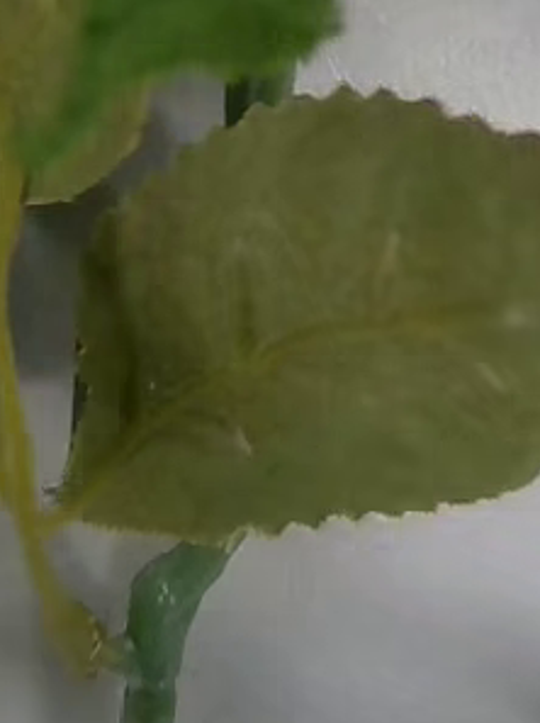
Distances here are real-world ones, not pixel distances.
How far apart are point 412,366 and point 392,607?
50 millimetres

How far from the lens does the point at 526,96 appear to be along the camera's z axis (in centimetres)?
7.8

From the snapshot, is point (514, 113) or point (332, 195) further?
point (514, 113)

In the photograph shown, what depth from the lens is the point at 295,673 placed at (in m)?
0.11

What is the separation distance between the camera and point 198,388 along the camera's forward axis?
0.224 ft

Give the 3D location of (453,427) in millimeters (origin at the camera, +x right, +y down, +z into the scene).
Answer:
(12, 4, 63)

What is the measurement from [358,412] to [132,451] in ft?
0.06

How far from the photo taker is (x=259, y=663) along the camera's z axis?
0.349 ft

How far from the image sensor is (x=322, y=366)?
2.51 inches

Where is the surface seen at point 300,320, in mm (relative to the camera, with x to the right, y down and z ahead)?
(2, -3, 62)

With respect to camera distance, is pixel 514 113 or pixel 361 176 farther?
pixel 514 113

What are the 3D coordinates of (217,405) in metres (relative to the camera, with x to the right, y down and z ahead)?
(-0.004, 0.003, 0.069)

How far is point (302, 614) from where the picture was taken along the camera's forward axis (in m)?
0.10

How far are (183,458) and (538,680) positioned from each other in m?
0.06

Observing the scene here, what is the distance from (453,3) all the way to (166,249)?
3.2 cm

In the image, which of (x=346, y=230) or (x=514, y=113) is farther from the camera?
(x=514, y=113)

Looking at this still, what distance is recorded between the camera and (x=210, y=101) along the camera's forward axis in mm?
77

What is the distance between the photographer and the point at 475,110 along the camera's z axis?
0.08m

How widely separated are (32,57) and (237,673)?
7.3 cm

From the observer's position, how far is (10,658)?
0.346ft

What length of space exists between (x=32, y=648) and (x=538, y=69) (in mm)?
77
